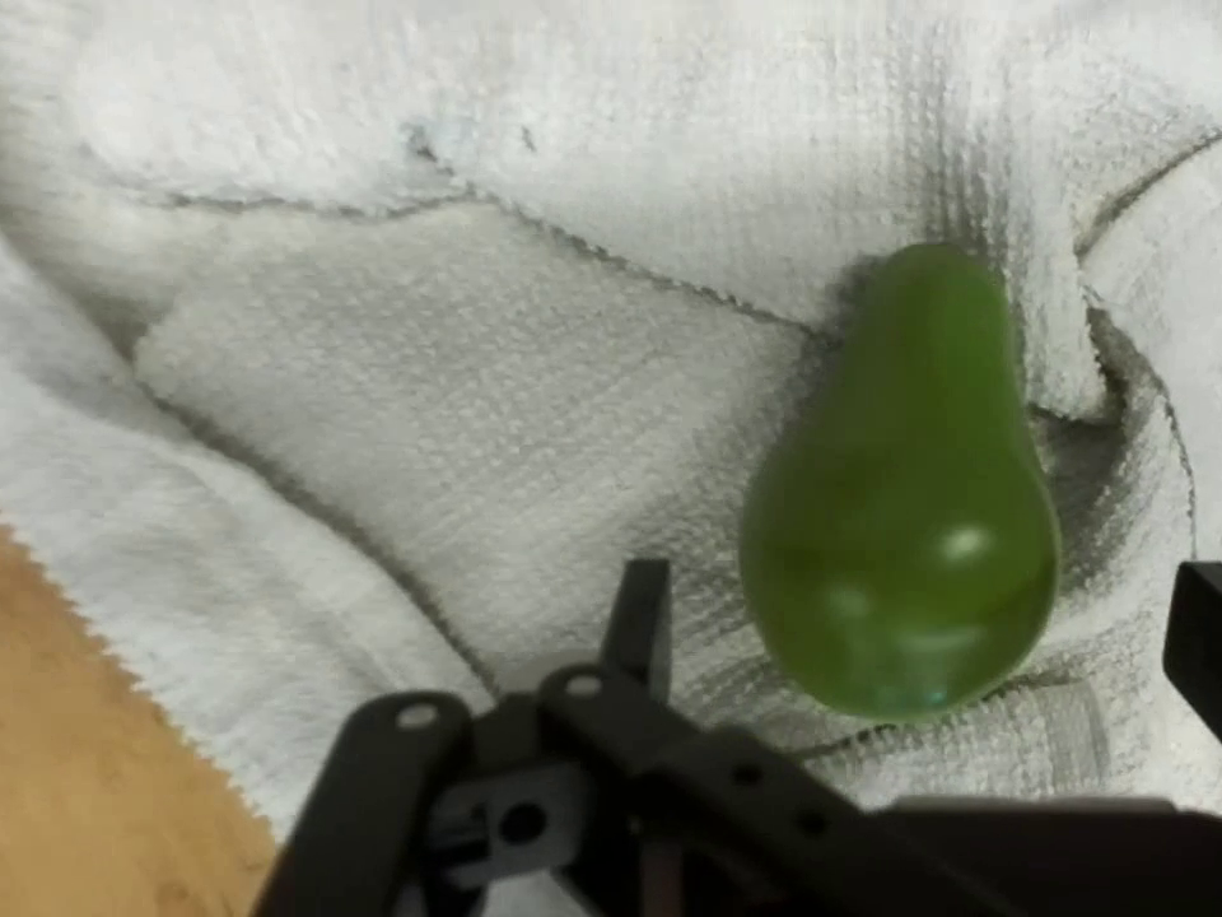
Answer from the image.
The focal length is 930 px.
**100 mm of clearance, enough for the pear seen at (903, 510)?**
yes

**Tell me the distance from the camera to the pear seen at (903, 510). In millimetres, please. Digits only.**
156

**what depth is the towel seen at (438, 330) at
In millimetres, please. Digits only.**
191

